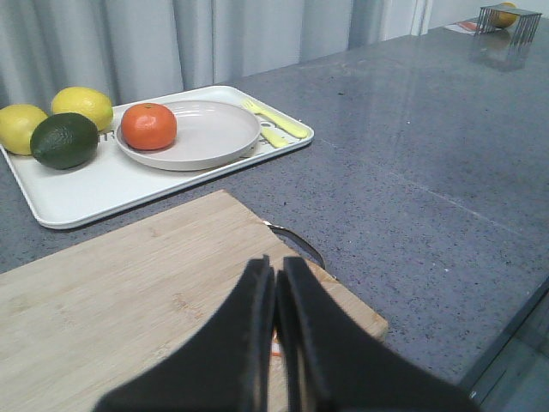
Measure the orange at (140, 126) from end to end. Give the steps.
Physical span ~ 6.9 cm
Endpoints: (121, 126), (176, 126)
Apparent span = 176 - 121 = 55 px
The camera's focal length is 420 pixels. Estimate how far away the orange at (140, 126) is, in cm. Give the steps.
Depth = focal length * physical span / apparent span = 420 * 6.9 / 55 = 52.7 cm
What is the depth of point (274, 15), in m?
0.873
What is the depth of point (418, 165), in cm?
57.1
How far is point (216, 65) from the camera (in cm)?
82.1
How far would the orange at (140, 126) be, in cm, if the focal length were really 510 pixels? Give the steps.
Depth = focal length * physical span / apparent span = 510 * 6.9 / 55 = 64.0 cm
